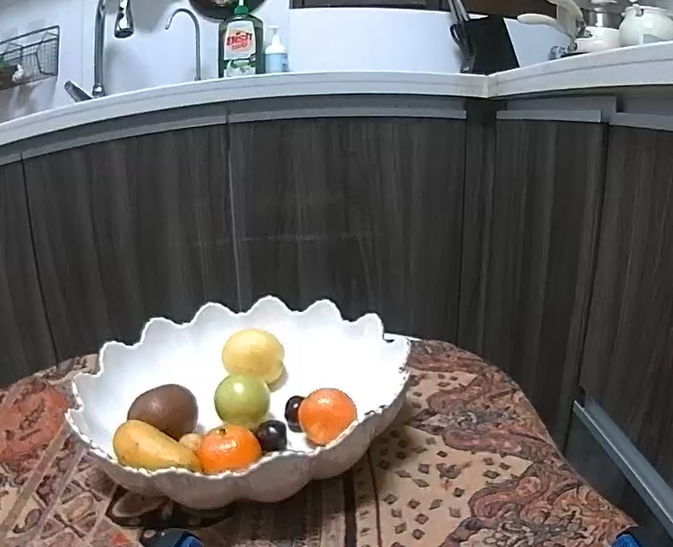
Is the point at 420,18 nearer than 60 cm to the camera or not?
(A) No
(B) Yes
(A) No
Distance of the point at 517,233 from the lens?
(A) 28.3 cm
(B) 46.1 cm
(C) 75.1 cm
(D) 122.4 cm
(C) 75.1 cm
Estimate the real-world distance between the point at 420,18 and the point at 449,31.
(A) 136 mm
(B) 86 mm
(B) 86 mm
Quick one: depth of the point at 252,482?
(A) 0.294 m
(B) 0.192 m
(A) 0.294 m
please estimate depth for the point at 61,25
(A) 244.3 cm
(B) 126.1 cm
(B) 126.1 cm
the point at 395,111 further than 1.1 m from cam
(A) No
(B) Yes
(A) No
